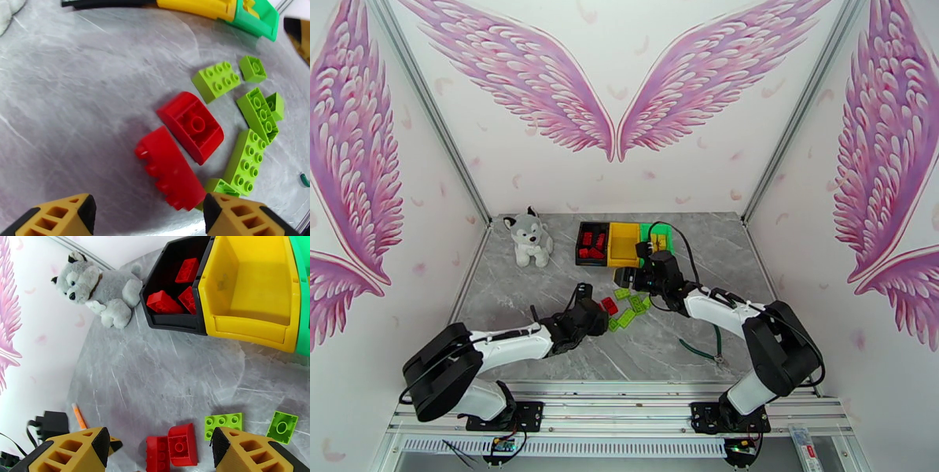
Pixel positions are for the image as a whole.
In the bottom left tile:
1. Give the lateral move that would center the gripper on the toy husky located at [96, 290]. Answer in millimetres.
left 147 millimetres
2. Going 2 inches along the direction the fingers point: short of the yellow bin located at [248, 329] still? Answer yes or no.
yes
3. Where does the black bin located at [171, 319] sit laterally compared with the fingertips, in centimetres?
right 1.6 centimetres
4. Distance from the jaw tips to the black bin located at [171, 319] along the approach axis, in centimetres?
19.0 centimetres
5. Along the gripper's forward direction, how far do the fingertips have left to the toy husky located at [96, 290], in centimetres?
30.8 centimetres
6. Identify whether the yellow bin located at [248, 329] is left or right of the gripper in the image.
right
